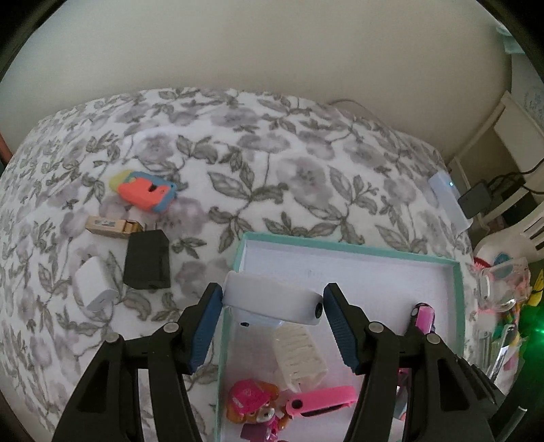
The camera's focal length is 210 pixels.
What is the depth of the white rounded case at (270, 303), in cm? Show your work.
Actual span ≈ 1.9 cm
Edge pixels: (267, 317), (277, 281)
Apparent span = √((277 - 267)² + (317 - 281)²) = 37 px
Depth = focal length · actual span / apparent span = 210 · 1.9 / 37 = 10.8 cm
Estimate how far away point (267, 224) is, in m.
0.22
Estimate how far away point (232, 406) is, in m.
0.12
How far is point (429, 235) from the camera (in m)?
0.25
